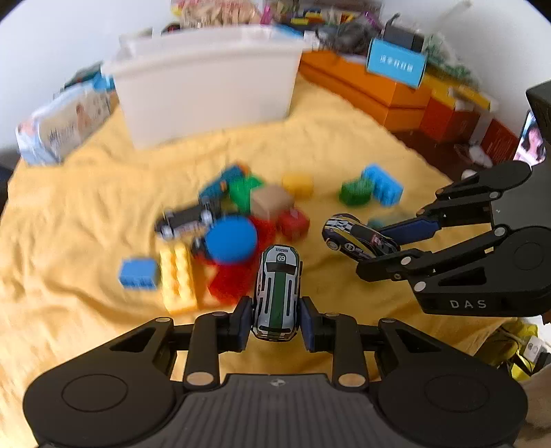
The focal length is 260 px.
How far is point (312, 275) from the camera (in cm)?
20.9
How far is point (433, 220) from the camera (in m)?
0.162
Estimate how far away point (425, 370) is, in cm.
5.7
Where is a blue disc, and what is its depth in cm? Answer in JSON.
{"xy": [230, 241], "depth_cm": 19.1}
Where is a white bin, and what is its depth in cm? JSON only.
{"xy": [192, 81], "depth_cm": 25.7}
